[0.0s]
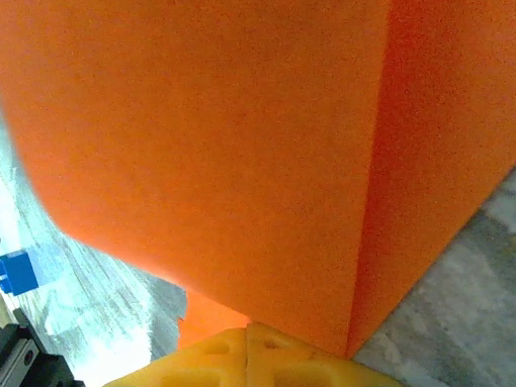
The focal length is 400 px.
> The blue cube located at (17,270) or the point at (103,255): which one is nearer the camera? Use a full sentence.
Looking at the blue cube located at (17,270) and the point at (103,255), what sits nearer the lens is the point at (103,255).
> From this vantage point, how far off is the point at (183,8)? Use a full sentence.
The point at (183,8) lies at roughly 76mm from the camera.
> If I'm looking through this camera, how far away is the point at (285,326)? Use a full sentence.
The distance from the camera to the point at (285,326) is 81mm.
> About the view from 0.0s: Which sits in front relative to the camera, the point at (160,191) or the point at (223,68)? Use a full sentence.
Of the point at (160,191) and the point at (223,68), nearest the camera position is the point at (223,68).
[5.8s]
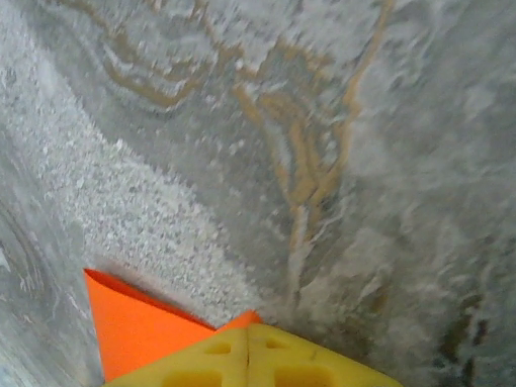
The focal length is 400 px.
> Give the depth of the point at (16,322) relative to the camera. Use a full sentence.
In camera coordinates, the point at (16,322) has a depth of 215mm.
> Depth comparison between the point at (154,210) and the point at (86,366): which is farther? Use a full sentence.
Ranking the point at (154,210) and the point at (86,366) by depth, the farther comes out as the point at (86,366).
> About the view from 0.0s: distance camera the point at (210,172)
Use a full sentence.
The point at (210,172) appears at a camera distance of 85mm.
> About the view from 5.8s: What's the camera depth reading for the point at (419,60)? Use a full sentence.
Relative to the camera, the point at (419,60) sits at a depth of 57mm.
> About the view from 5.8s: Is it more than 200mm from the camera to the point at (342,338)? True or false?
false
